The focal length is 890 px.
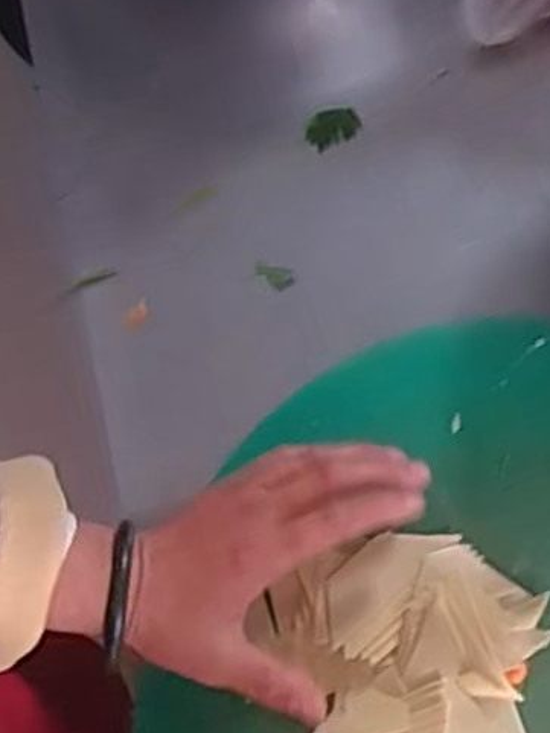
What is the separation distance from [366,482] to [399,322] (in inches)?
5.75

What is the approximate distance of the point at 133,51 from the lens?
0.763 metres

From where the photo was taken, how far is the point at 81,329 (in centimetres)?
63.6

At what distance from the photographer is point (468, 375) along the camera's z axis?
0.531 m

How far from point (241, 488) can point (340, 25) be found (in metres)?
0.389

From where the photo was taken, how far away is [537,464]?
517 millimetres

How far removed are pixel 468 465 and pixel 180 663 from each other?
0.596ft

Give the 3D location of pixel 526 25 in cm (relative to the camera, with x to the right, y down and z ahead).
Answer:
(17.9, -24.5, 59.5)

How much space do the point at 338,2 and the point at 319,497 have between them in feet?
1.332

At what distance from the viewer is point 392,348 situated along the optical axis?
0.547 meters

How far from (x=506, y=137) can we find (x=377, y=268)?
0.442ft

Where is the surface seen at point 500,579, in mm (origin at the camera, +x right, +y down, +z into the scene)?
(126, 116, 502)

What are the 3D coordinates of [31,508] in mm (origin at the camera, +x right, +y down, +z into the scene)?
(-110, 62, 457)

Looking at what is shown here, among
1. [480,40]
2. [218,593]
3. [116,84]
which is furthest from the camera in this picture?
[116,84]

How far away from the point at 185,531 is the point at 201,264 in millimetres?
196

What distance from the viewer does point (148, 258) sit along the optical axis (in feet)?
2.063

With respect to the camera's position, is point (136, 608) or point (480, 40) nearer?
point (136, 608)

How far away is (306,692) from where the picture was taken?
448mm

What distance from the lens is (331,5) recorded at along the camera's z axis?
2.227 feet

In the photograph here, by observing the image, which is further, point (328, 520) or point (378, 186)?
point (378, 186)

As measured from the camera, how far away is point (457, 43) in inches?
24.54

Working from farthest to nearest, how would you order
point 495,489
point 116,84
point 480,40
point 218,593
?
point 116,84 → point 480,40 → point 495,489 → point 218,593
